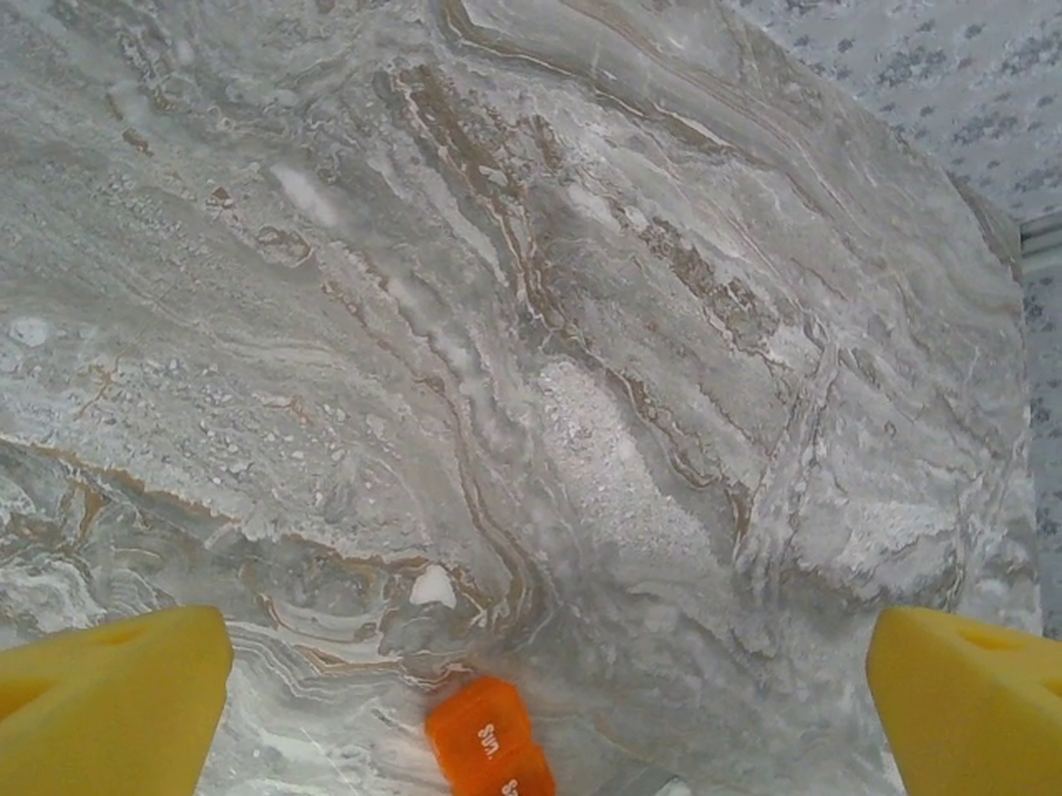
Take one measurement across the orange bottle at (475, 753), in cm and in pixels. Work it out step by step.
Real span ~ 3.9 cm
Edges: (442, 767), (530, 731)
Apparent span = sqrt((530 - 442)**2 + (767 - 731)**2) = 95 px
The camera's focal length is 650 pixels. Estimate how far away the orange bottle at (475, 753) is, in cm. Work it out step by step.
Distance = focal length * real span / apparent span = 650 * 3.9 / 95 = 26.7 cm
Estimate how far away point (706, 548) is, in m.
0.374
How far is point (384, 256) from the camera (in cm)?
29.6
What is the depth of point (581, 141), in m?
0.367
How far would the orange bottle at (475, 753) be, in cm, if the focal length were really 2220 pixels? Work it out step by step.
Distance = focal length * real span / apparent span = 2220 * 3.9 / 95 = 91.1 cm
